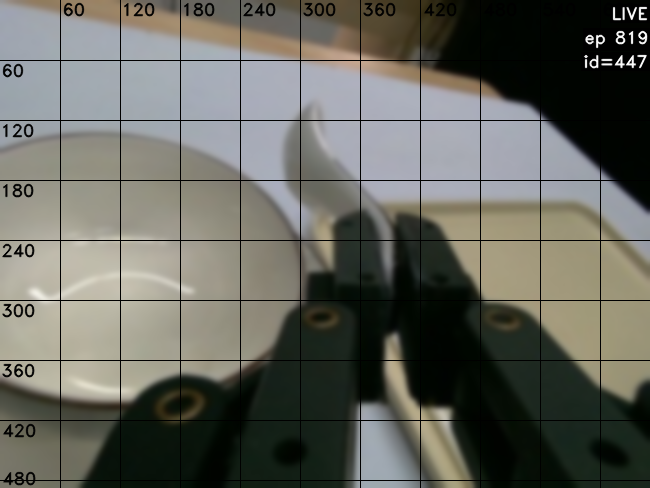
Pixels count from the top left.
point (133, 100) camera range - 31.5 cm.
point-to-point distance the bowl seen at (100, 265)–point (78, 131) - 11.6 cm.
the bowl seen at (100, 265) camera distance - 20.5 cm.
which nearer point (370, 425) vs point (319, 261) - Point (370, 425).
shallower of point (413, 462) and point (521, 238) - Point (413, 462).
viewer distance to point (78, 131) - 27.4 cm.
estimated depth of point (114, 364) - 18.7 cm.
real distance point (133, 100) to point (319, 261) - 17.8 cm.
